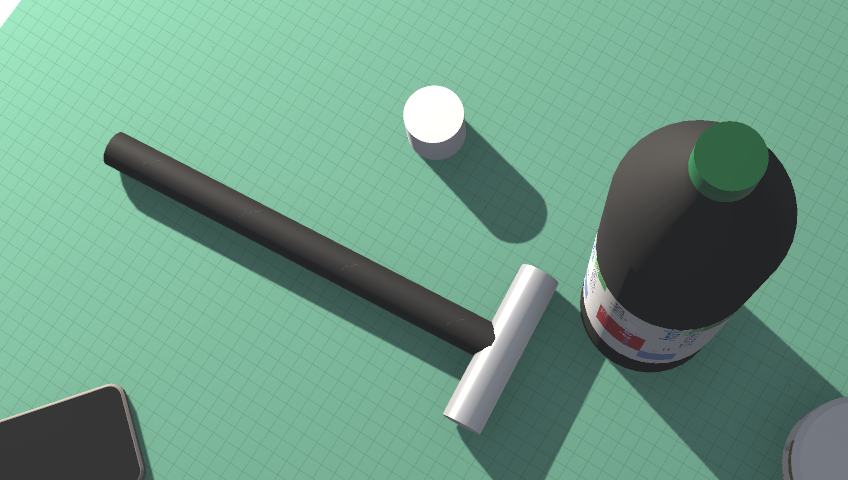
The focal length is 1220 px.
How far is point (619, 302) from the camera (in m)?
0.639
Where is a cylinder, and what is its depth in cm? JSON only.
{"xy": [435, 122], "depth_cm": 79.9}
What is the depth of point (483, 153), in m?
0.829
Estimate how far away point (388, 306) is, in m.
0.787
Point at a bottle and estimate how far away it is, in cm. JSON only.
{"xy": [684, 241], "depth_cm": 53.5}
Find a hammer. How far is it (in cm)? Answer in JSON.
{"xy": [362, 276], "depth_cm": 78.7}
